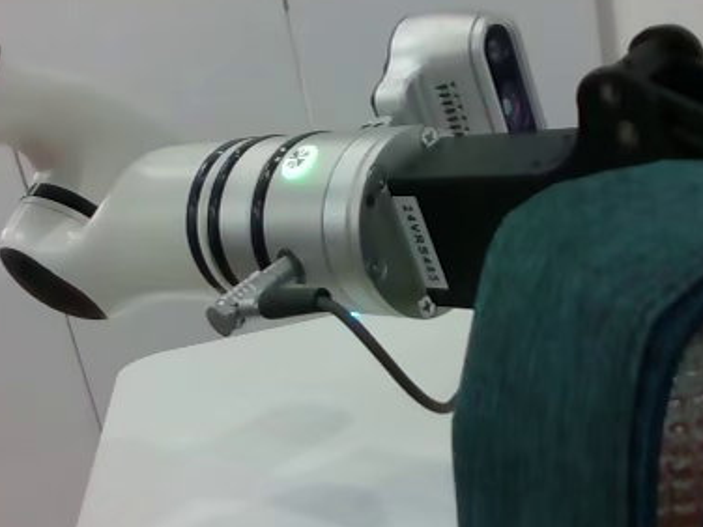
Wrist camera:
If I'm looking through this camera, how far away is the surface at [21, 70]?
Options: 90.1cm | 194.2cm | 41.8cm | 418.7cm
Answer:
41.8cm
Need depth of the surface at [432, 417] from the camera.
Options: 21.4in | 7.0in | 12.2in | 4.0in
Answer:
21.4in
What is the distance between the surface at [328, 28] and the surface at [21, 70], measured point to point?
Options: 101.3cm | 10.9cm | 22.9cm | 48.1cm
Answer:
101.3cm
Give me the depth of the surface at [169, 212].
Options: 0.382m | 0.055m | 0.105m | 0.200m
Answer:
0.382m
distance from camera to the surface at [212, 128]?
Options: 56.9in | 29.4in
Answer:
56.9in
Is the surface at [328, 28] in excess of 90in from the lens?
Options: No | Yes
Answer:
No
